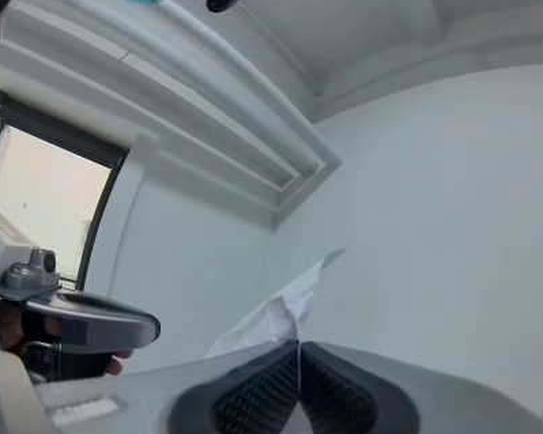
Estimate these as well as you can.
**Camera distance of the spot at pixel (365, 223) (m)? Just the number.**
1.050

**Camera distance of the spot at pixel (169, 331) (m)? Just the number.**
0.941

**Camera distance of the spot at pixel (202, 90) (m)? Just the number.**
0.965

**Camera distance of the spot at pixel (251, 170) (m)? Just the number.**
1.491

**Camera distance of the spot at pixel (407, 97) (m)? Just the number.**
1.147

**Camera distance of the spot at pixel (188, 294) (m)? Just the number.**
1.060

